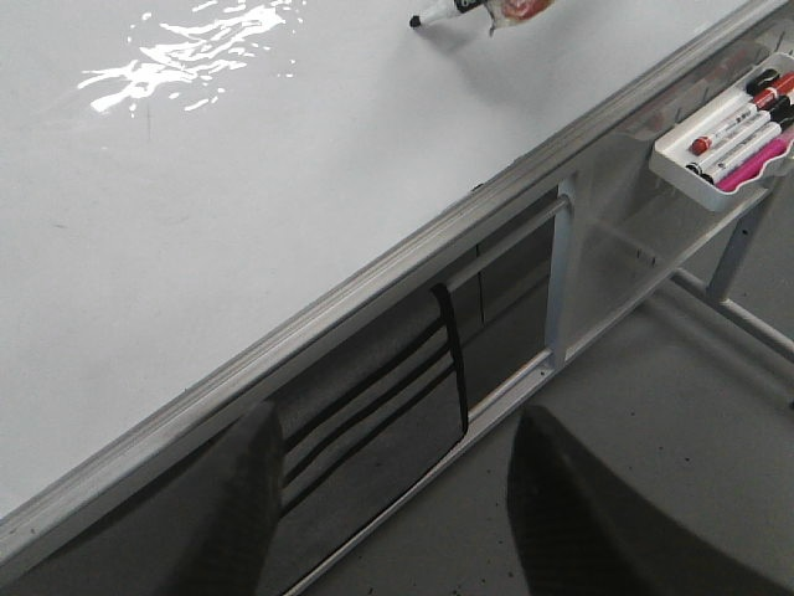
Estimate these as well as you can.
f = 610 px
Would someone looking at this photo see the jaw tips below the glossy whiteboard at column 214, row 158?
yes
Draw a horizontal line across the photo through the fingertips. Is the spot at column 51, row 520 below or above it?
below
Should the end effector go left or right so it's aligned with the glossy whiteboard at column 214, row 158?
left
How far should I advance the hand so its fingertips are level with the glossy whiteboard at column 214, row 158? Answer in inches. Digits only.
8.3
